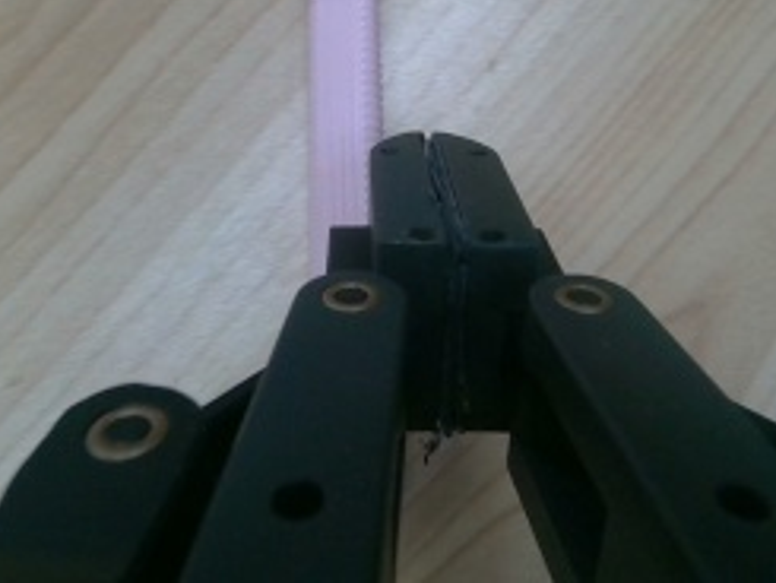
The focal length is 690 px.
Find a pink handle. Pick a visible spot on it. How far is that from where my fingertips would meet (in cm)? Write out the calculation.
Where the fingertips would meet: at (444, 215), depth ≈ 11.2 cm
Pink handle: at (343, 45), depth ≈ 12.5 cm
Forward = object depth - fingertip depth = 12.5 - 11.2 = 1.3 cm
Right of the fingertips ≈ -1.7 cm
Down from the fingertips ≈ -3.0 cm
Distance = √(forward² + right² + down²) = √(1.3² + (-1.7)² + (-3.0)²) = 3.7 cm
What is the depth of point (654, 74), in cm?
12.9
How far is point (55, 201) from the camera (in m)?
0.118
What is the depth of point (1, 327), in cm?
11.1
